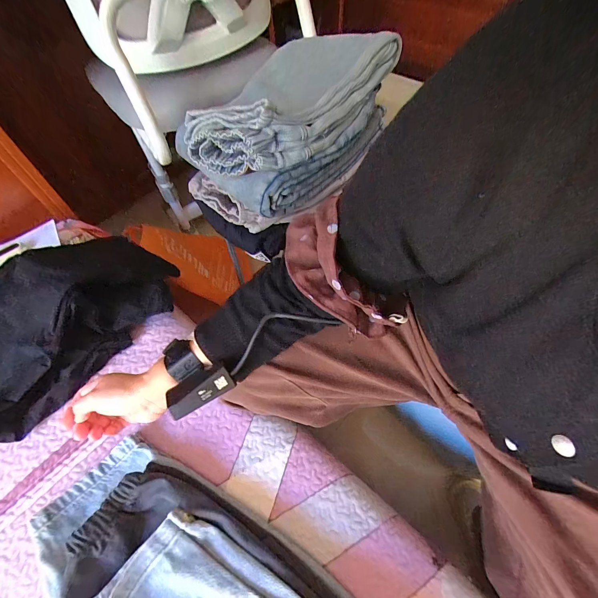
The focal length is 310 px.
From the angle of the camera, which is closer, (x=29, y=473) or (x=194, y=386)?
(x=194, y=386)

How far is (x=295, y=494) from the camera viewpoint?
1.387ft

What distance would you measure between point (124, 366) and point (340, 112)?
535 mm

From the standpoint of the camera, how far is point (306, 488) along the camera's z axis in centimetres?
42.8

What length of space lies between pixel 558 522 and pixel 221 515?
0.377m

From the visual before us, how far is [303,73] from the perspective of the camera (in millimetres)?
520

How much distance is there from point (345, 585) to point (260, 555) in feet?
0.362

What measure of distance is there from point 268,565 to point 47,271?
1.690 feet

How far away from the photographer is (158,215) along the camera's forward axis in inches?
47.05

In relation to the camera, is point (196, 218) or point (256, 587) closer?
point (256, 587)

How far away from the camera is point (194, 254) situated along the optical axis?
0.958 m

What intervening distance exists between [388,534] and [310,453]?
0.139 metres

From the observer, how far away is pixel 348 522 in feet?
1.332

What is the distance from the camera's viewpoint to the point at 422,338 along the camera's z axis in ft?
1.369

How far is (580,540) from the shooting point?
0.310 metres

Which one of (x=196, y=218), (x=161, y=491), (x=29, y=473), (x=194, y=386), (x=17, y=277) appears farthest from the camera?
(x=196, y=218)

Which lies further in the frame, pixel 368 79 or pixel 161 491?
pixel 368 79

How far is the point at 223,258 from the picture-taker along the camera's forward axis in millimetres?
1016

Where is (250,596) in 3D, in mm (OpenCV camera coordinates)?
(-52, 317, 326)

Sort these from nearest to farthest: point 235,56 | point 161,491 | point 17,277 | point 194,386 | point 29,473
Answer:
point 194,386 < point 161,491 < point 29,473 < point 17,277 < point 235,56

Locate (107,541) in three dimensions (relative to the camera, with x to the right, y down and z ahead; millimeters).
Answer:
(-222, 281, 355)

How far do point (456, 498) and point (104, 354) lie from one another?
796 mm

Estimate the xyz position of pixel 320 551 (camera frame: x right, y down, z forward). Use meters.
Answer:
(0.026, 0.318, 0.385)
